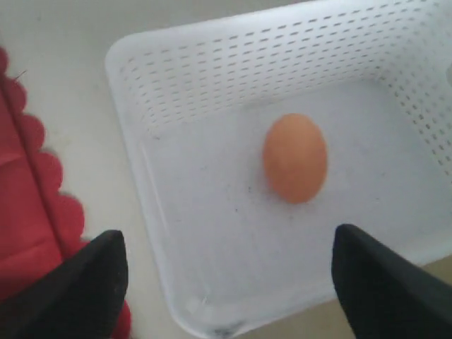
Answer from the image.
- width (the egg) (mm): 41
- the egg distance from lens (mm): 218
